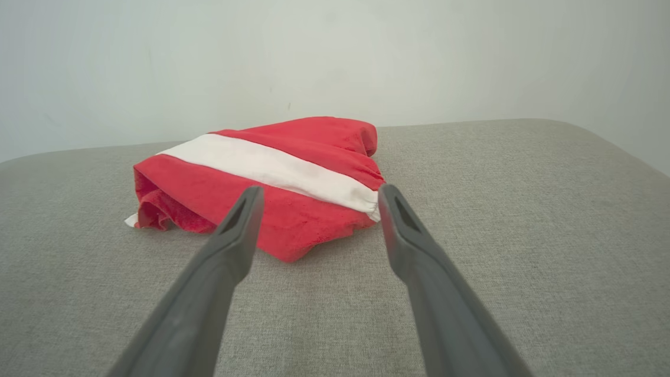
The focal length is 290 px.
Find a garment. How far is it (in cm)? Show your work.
Location: (303, 157)
Endpoints: (137, 213), (382, 177)
Span in pixels = sqrt((382 - 137)^2 + (213 - 177)^2) = 248 px
Actual span ≈ 20.6 cm
Distance from the camera = focal length * actual span / span in pixels = 290 * 20.6 / 248 = 24.1 cm
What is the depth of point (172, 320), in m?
0.061
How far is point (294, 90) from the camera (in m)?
0.623
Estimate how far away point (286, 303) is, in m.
0.203
